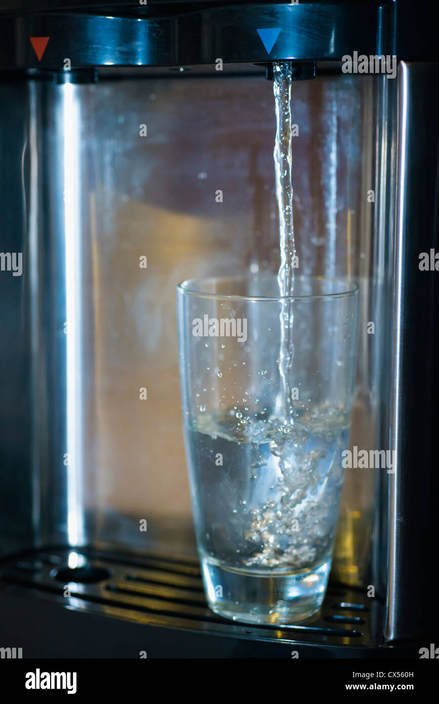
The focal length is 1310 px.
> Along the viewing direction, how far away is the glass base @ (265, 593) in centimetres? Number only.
55.6
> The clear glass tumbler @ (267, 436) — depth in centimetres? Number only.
54.7
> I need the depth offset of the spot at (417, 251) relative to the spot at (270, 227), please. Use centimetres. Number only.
-9.5
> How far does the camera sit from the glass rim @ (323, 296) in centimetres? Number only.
54.6
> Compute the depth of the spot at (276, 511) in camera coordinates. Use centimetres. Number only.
55.2
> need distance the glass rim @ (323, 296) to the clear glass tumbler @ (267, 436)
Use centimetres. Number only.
6.3
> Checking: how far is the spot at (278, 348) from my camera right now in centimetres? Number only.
55.4
